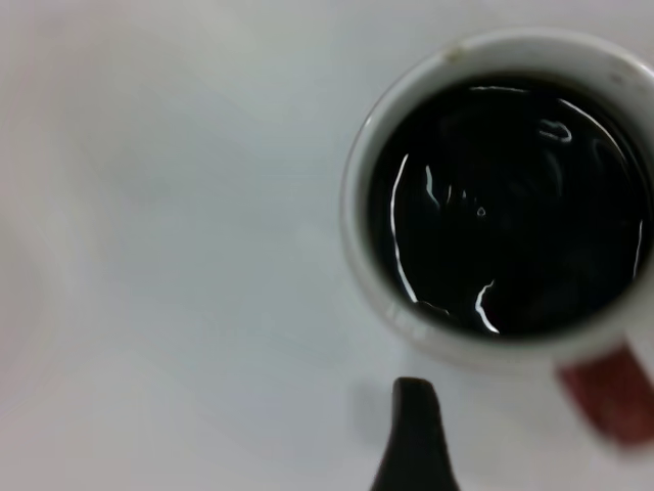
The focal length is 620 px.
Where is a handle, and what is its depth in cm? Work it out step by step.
Location: (611, 396)
Edges: (595, 360), (637, 445)
Apparent span = √((637 − 595)² + (445 − 360)²) = 95 px
Real span ≈ 3.3 cm
Distance from the camera = focal length × real span / apparent span = 620 × 3.3 / 95 = 21.5 cm
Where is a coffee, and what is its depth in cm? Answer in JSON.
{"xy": [505, 205], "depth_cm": 23.3}
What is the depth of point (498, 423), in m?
0.233
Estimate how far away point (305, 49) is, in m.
0.248
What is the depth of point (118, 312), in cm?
26.1
